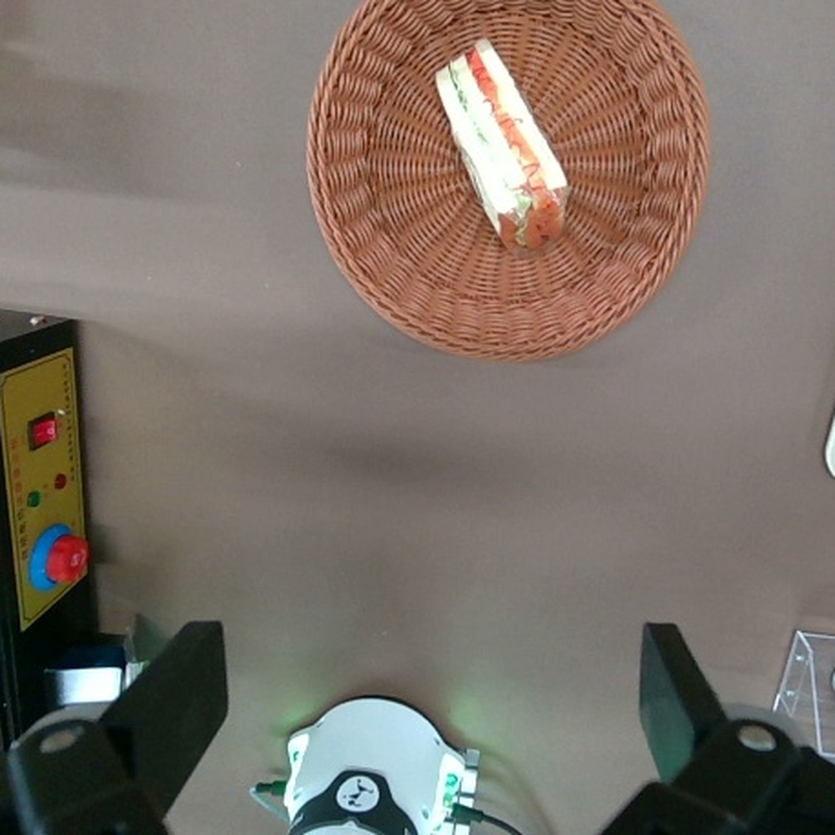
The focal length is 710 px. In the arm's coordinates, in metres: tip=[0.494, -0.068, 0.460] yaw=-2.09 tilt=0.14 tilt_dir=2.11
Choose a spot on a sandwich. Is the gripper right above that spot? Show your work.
Sandwich: at (502, 143)
Going straight down, the gripper lands at: (508, 322)
Offset right in the picture: about -0.001 m
Offset up in the picture: about 0.132 m
Picture right, in the arm's axes = (cos(yaw), sin(yaw)) = (cos(-2.09), sin(-2.09)) = (-0.496, -0.868)
Picture up, in the arm's axes = (-sin(yaw), cos(yaw)) = (0.868, -0.496)
Move = offset right * picture right + offset up * picture up = -0.001 * (-0.496, -0.868) + 0.132 * (0.868, -0.496) = (0.115, -0.065) m
New position = tip + move = (0.494, -0.068) + (0.115, -0.065) = (0.609, -0.133) m
Length of the move = sqrt(0.115^2 + (-0.065)^2) = 0.132 m
Lined up (within 0.02 m)? 0.132 >= 0.02, so no
